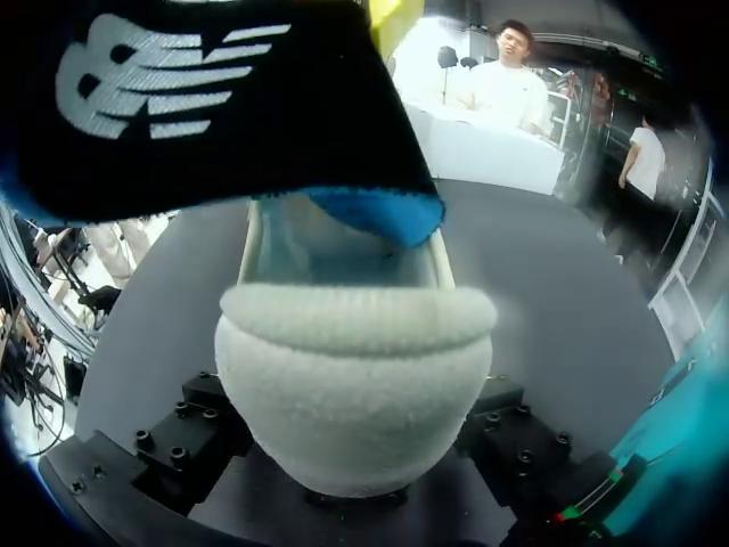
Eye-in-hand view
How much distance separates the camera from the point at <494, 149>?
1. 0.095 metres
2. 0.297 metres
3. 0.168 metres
2
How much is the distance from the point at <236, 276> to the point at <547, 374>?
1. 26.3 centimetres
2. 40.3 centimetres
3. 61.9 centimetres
1
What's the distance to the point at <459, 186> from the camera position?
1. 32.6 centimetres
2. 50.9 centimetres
1
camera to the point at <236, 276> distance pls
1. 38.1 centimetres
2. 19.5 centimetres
2
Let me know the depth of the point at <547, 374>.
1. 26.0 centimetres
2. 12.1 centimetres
2
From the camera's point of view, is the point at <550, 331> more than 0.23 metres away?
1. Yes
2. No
2
